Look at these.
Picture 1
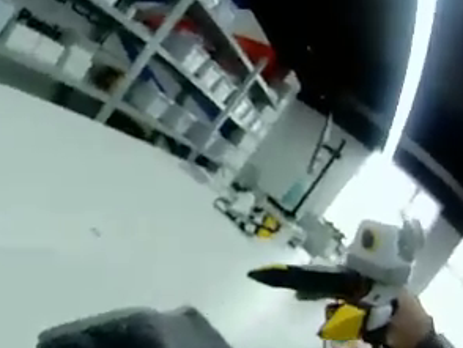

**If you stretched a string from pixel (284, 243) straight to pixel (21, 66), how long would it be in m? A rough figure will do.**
2.3 m.

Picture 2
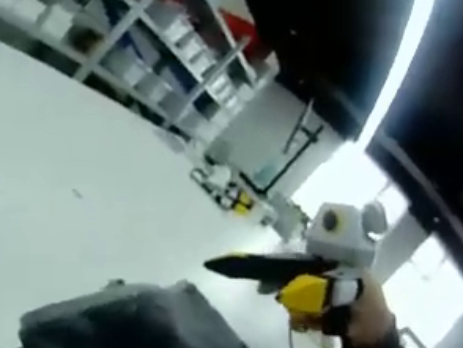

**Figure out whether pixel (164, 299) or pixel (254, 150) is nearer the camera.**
Pixel (164, 299).

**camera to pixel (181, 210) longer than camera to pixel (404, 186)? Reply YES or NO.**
NO.

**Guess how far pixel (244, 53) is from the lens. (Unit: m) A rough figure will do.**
5.0 m.

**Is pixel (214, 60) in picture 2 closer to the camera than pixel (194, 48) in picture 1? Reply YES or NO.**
NO.

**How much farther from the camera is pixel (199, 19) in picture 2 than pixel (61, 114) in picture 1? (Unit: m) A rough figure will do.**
2.7 m.

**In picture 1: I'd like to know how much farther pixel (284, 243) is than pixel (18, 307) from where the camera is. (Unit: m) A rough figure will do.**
1.2 m.

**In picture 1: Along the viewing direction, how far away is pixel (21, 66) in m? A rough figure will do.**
2.2 m.

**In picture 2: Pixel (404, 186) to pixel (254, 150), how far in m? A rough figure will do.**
3.0 m.

